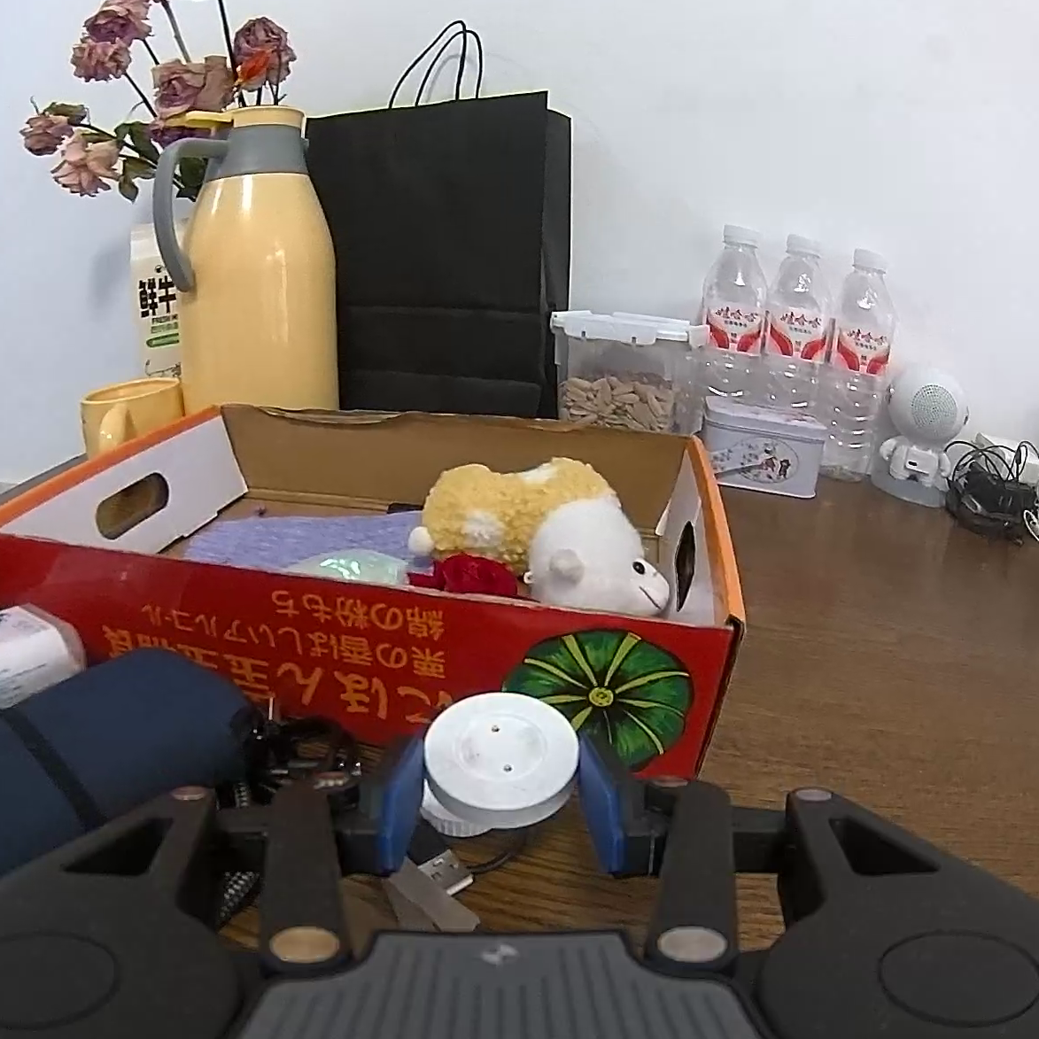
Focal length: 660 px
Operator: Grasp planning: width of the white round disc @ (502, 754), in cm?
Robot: That'd be about 2.8 centimeters.
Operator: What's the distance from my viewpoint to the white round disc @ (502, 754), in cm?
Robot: Somewhere near 11.8 centimeters.
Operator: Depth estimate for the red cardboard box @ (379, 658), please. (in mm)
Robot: Maybe 214 millimeters.
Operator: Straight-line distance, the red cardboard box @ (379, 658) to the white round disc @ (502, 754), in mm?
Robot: 104 millimeters or so.
